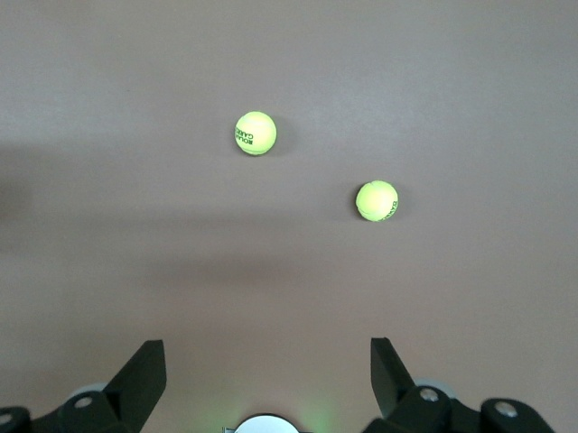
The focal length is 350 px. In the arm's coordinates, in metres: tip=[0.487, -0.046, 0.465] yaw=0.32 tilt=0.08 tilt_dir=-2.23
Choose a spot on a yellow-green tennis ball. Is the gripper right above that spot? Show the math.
Yellow-green tennis ball: pixel (256, 131)
Where the gripper would land: (299, 209)
Error right in the picture: about -0.065 m
Error up in the picture: about 0.133 m
Picture right, in the arm's axes = (cos(yaw), sin(yaw)) = (cos(0.32), sin(0.32)) = (0.949, 0.315)
Picture up, in the arm's axes = (-sin(yaw), cos(yaw)) = (-0.315, 0.949)
Move = error right * picture right + error up * picture up = -0.065 * (0.949, 0.315) + 0.133 * (-0.315, 0.949) = (-0.104, 0.106) m
Target = tip + move = (0.487, -0.046) + (-0.104, 0.106) = (0.383, 0.060) m
Length of the move = sqrt((-0.104)^2 + 0.106^2) = 0.148 m
Lined up (within 0.02 m)? 0.148 >= 0.02, so no
